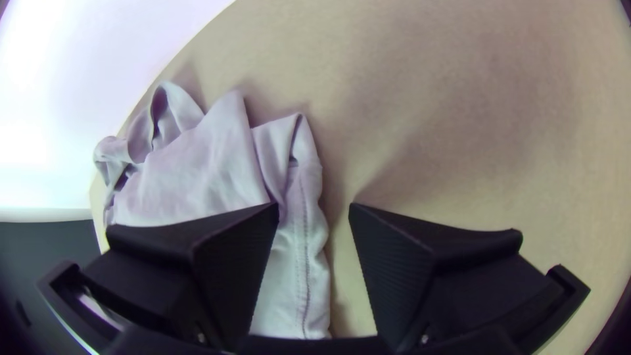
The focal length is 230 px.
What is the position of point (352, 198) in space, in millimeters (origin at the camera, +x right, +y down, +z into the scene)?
(20, 25, 115)

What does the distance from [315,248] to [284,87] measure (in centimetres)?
9.4

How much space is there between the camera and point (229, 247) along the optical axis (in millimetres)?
59

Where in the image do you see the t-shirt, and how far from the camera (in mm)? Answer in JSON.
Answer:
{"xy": [197, 170], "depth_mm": 128}

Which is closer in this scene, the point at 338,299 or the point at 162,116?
the point at 338,299

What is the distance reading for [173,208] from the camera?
12.8 centimetres

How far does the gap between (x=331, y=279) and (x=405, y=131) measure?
89mm

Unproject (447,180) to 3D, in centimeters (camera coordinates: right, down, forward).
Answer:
(6.5, 1.5, 9.5)

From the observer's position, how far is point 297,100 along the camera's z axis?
13.0 centimetres

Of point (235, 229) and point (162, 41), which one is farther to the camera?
point (162, 41)

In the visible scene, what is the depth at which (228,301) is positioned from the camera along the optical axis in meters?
0.055

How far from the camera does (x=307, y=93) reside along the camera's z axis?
12.8 centimetres

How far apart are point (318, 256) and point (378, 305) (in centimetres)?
4.3

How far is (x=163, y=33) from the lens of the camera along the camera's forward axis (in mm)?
184

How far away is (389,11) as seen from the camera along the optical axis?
10.8cm

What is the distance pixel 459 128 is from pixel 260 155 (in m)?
0.102

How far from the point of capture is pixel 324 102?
123mm

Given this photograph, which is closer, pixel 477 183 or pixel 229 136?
pixel 477 183
